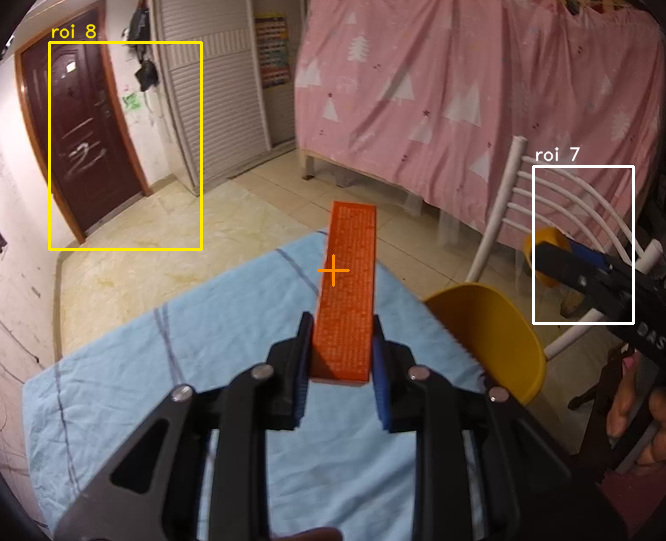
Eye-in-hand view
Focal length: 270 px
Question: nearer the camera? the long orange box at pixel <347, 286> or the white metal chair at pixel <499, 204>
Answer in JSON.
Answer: {"value": "long orange box"}

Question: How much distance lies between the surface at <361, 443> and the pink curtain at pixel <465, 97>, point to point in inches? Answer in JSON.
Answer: {"value_in": 51.5}

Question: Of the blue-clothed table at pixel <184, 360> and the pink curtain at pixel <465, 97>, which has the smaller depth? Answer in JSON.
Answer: {"value": "blue-clothed table"}

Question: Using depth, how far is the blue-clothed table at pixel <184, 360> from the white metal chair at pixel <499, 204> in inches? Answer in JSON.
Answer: {"value_in": 23.3}

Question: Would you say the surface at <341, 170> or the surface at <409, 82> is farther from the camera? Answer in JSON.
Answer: {"value": "surface at <341, 170>"}

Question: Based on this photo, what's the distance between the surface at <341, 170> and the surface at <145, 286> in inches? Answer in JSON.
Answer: {"value_in": 59.5}

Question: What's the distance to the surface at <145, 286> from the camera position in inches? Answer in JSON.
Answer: {"value_in": 50.1}

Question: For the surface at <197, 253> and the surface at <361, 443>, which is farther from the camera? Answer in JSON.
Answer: {"value": "surface at <197, 253>"}

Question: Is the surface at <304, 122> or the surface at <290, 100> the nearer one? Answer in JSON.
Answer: {"value": "surface at <304, 122>"}

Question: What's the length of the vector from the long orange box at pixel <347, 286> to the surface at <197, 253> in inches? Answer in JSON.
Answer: {"value_in": 61.5}

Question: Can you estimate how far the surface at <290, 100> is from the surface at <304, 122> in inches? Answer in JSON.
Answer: {"value_in": 29.9}

